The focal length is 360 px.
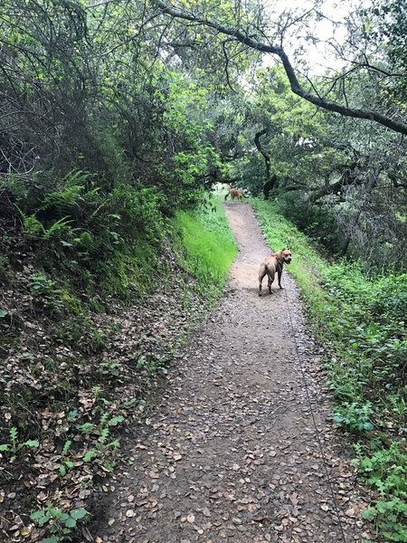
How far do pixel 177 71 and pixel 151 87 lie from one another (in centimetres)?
272

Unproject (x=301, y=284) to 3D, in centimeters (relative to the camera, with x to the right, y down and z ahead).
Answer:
(303, 40, 1098)

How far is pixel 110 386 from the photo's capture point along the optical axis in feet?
16.2

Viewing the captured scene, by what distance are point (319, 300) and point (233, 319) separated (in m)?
2.55

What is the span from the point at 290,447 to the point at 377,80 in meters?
8.47

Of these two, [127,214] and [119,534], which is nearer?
[119,534]

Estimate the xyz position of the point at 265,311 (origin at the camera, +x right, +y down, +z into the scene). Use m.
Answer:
(1.57, 1.02, 9.02)

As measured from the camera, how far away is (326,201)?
19188 mm

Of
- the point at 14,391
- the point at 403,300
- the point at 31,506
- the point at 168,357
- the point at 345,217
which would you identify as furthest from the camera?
the point at 345,217

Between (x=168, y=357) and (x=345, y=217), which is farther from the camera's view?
(x=345, y=217)

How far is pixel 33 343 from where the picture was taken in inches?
181

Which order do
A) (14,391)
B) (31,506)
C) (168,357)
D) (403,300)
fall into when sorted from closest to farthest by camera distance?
(31,506), (14,391), (168,357), (403,300)

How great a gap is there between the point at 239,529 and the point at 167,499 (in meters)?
0.77

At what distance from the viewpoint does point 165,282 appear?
8766 mm

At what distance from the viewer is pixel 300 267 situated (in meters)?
13.5

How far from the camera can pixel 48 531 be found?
10.1 ft

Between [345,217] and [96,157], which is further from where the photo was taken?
[345,217]

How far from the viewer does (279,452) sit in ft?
14.1

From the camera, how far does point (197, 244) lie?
11.7 metres

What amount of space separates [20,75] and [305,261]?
474 inches

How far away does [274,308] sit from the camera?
9.25m

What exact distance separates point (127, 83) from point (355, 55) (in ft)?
16.4

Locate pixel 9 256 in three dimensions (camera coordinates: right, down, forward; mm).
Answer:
(-2957, -227, 5426)
